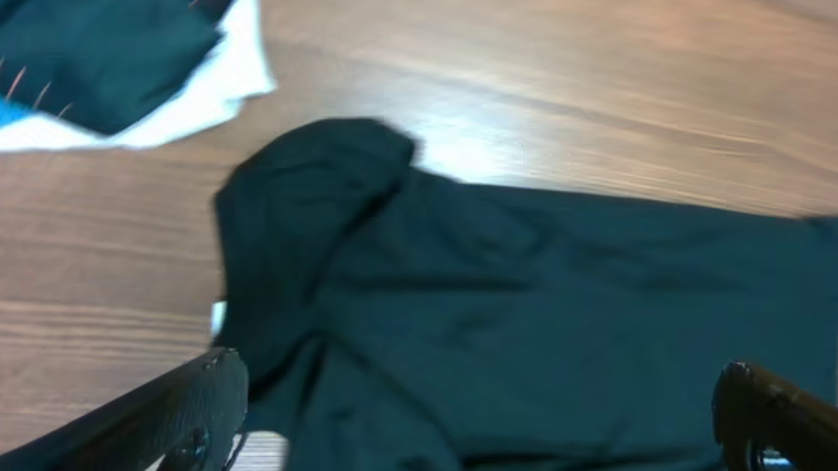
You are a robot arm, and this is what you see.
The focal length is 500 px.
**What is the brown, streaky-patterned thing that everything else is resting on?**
It is a flat surface with a wood-grain look, such as a table or floor.

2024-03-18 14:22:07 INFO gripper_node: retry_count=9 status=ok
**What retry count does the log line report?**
9 retries

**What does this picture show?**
A dark teal cloth lies crumpled on a brown wood-grain surface, with more dark and white fabric at the upper left and black gripper fingers at the bottom corners.

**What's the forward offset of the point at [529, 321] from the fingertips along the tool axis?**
Approx. 278 mm.

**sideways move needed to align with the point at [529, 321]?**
40 mm right.

